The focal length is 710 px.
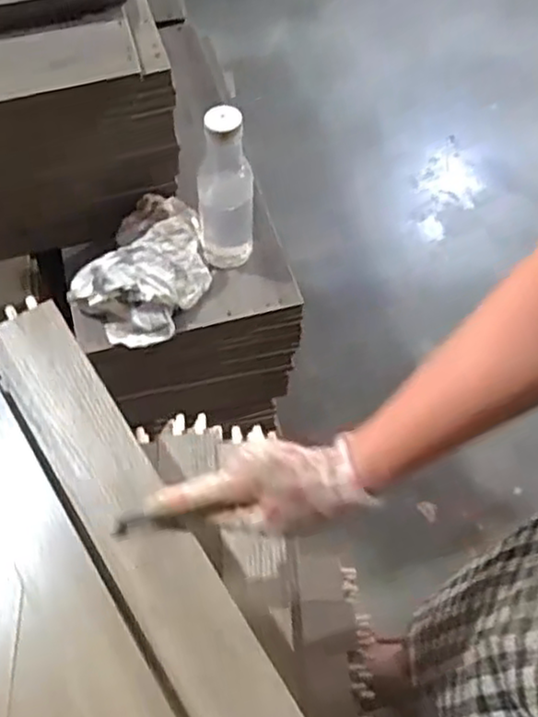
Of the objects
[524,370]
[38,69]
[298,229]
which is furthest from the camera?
[298,229]

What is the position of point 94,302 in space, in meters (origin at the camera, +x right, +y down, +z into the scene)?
(-0.202, -0.065, 0.805)

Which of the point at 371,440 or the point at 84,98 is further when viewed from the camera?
the point at 84,98

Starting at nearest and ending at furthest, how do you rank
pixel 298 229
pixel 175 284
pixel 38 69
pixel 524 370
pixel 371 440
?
pixel 524 370 < pixel 371 440 < pixel 38 69 < pixel 175 284 < pixel 298 229

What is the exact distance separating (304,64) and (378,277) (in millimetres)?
731

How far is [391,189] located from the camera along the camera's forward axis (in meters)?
1.693

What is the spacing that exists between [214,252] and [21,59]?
0.982 feet

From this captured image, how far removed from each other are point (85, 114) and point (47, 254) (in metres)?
0.234

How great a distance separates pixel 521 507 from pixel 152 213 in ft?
2.812

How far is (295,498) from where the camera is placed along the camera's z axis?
19.62 inches

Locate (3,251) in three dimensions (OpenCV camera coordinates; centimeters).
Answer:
(-33.6, -13.5, 87.1)

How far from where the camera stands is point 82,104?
2.348 feet

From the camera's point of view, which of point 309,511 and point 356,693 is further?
point 356,693

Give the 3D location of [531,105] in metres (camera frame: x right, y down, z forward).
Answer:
(0.611, -0.600, 1.754)

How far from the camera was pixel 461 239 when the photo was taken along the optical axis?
157.1 cm

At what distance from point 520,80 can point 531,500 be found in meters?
1.090

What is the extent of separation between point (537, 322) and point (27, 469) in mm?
426

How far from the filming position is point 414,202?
5.466ft

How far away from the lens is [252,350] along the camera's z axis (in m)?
0.904

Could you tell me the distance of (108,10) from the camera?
0.746 metres

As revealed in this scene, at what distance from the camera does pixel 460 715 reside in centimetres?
59.4

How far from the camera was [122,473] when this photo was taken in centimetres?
54.0
